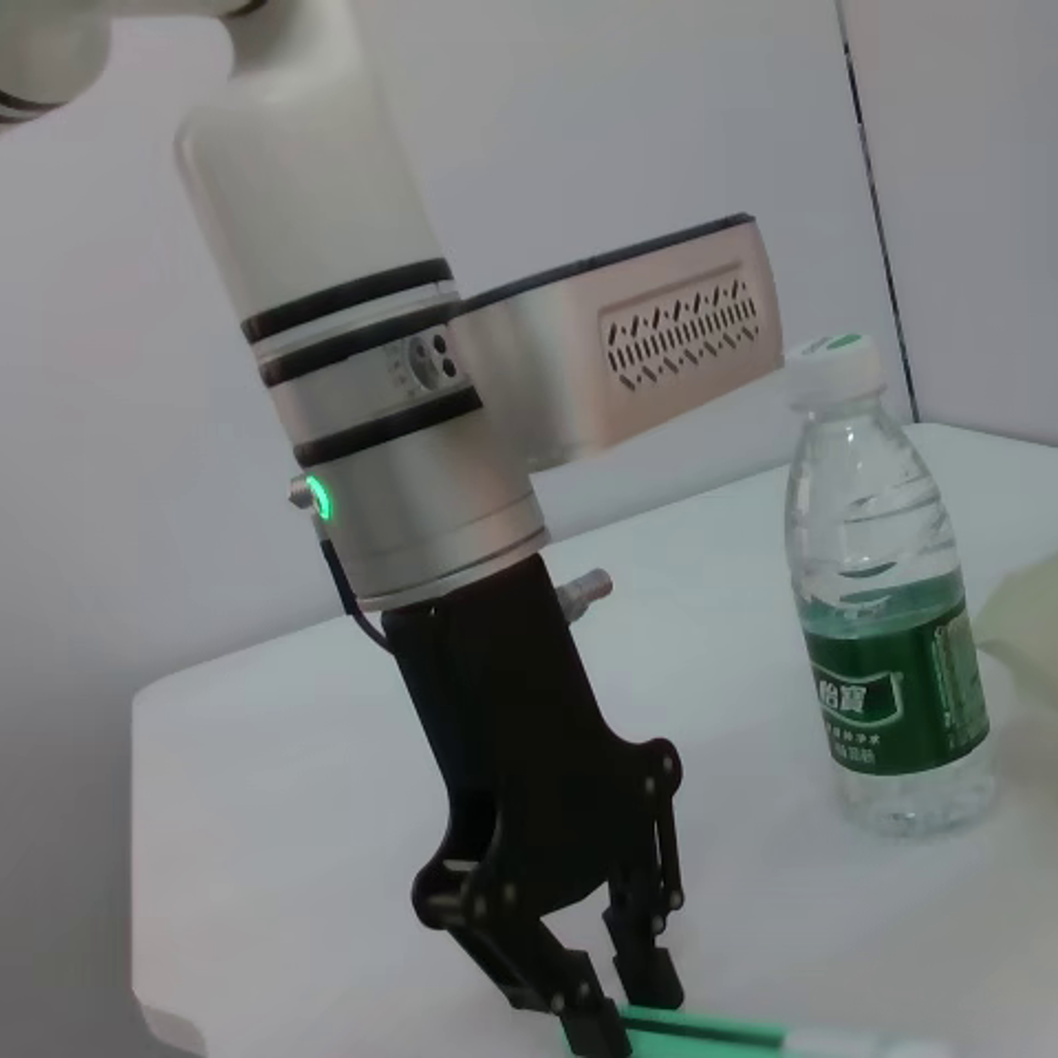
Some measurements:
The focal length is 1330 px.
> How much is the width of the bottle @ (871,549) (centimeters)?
5.8 cm
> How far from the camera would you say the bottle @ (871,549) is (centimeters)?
44.6 cm
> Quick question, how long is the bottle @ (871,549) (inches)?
6.9 in
